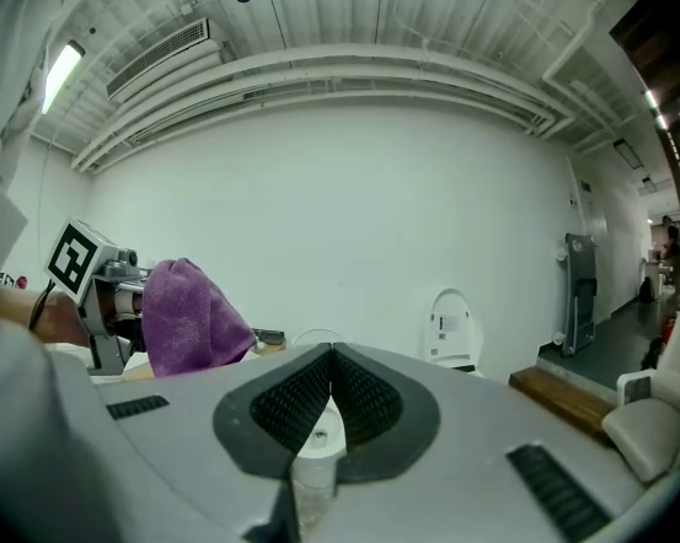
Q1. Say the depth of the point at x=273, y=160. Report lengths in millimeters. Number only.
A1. 1236

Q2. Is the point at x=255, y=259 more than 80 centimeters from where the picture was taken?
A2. Yes

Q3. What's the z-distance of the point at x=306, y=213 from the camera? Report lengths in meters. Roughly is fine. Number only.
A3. 1.24

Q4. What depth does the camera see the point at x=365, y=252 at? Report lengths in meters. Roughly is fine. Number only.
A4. 1.24

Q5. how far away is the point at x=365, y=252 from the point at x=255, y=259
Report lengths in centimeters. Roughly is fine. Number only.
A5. 79

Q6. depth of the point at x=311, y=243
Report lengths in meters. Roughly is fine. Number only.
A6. 1.24

